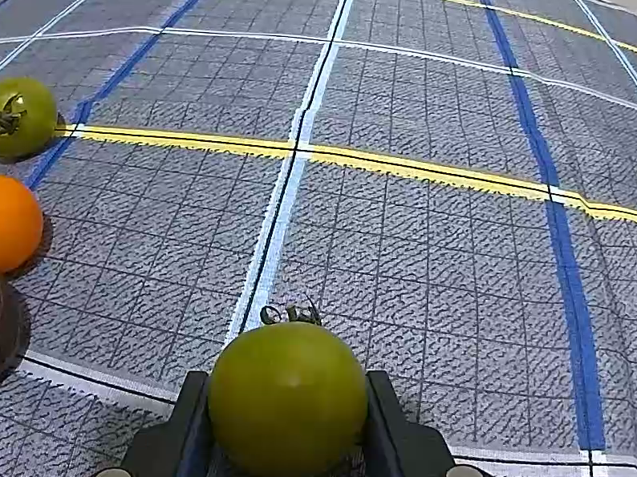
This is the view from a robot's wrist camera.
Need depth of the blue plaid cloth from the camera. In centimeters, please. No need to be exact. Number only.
17

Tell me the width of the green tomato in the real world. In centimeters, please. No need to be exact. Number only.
4

